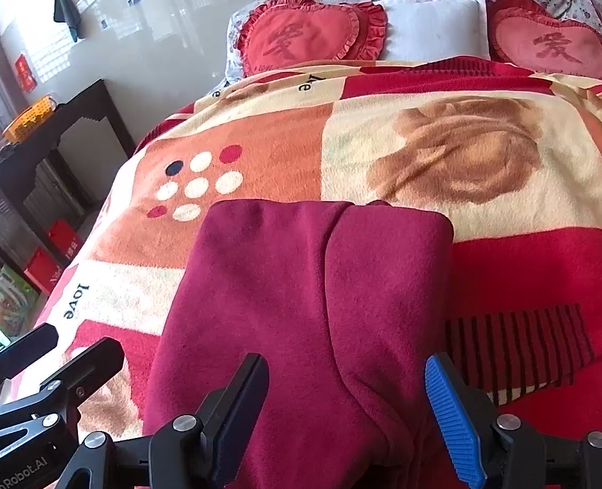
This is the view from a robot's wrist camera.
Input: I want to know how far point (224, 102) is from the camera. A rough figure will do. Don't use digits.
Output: Four hundred eighty-six millimetres
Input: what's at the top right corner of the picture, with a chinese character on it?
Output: a red heart-shaped pillow
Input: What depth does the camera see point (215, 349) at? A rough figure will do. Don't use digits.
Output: One hundred eighty-seven millimetres
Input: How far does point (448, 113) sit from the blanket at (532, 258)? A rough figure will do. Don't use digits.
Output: One hundred eighty-one millimetres
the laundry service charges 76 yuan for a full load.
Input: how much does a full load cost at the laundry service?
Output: a full load costs 76 yuan.
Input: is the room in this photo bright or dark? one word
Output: bright
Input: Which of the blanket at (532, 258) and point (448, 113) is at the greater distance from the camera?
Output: Point (448, 113)
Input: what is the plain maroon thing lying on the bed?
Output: a folded piece of fabric
